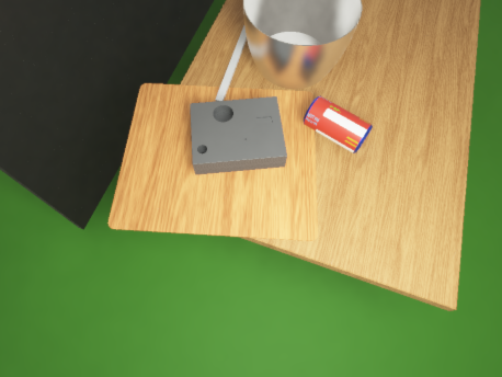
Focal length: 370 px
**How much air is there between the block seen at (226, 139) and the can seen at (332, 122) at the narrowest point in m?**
0.047

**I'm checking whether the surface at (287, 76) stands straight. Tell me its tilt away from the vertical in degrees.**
13

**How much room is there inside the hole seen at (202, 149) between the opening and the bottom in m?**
0.030

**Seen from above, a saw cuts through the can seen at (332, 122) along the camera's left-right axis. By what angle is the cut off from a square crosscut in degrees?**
57

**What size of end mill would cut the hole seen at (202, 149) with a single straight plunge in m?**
0.019

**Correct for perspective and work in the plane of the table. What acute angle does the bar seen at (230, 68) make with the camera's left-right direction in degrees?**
75

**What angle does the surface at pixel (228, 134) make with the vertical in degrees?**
90

